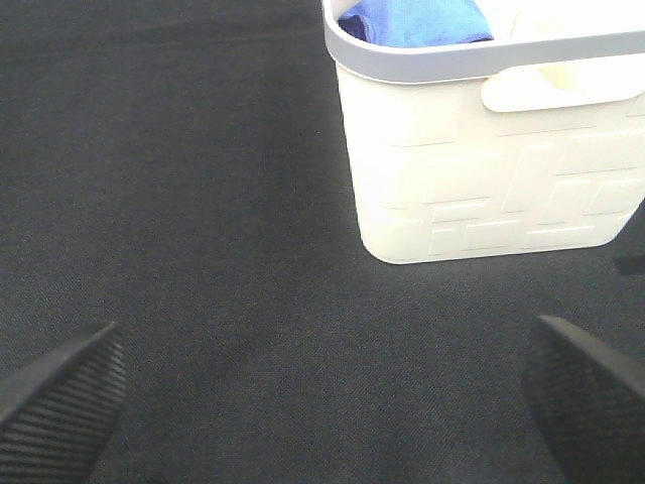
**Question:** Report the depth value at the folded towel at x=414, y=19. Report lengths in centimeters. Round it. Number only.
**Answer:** 47

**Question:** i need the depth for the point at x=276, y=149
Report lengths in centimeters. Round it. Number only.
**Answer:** 53

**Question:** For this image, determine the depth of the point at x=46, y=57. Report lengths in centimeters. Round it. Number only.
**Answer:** 68

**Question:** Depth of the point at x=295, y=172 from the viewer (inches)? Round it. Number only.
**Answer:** 20

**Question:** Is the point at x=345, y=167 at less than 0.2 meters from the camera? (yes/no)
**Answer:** no

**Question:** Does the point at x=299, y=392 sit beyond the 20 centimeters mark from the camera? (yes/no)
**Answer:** yes

